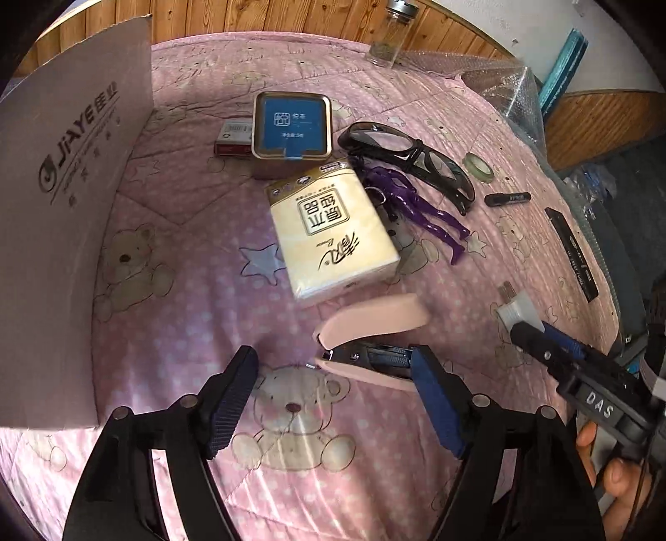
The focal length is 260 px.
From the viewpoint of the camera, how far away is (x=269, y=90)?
0.235 meters

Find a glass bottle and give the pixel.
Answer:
(391, 33)

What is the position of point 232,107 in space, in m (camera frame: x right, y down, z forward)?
(-0.103, -0.180, 0.204)

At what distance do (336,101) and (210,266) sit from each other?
0.254 m

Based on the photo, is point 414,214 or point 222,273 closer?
point 222,273

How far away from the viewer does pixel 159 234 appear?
13.1 centimetres

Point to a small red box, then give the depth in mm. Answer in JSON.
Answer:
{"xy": [232, 140], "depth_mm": 162}

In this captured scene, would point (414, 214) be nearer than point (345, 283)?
No

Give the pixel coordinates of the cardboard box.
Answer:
(61,207)

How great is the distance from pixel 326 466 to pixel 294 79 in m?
0.402

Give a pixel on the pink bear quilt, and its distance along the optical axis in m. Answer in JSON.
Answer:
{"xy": [187, 316], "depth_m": 0.118}

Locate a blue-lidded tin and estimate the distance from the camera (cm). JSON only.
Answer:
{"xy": [292, 124], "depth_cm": 12.8}

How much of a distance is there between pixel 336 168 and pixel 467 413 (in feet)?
0.443

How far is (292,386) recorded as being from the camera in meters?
0.118

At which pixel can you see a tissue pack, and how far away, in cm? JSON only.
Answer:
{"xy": [333, 232], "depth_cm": 12.4}

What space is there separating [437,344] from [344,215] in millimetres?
98

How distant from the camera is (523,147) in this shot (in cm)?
43.8

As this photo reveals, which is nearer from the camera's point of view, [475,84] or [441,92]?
[441,92]

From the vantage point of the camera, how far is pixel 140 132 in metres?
0.162

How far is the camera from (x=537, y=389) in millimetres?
154

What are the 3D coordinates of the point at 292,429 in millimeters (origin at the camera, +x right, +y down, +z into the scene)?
(-20, 71, 108)

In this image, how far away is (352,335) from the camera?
0.379 feet

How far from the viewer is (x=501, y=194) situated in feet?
0.796
